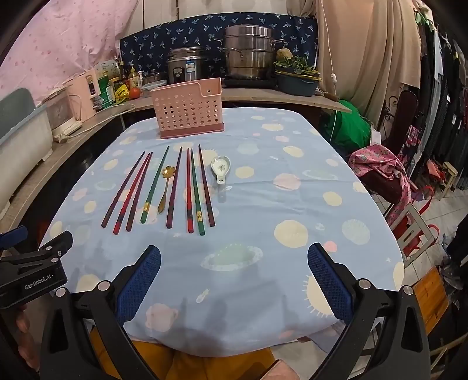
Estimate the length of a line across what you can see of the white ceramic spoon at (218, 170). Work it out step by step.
Actual size: about 3.4 cm
Edge pixels: (211, 170), (229, 170)
Size in pixels = 229 - 211 = 18 px
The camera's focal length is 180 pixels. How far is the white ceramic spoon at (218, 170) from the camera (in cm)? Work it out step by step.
Depth = focal length * actual size / size in pixels = 180 * 3.4 / 18 = 34.0 cm
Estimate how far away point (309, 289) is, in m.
0.177
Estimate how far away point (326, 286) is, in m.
0.082
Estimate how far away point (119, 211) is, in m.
0.275
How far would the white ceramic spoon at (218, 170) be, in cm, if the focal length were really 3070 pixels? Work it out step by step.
Depth = focal length * actual size / size in pixels = 3070 * 3.4 / 18 = 579.9 cm
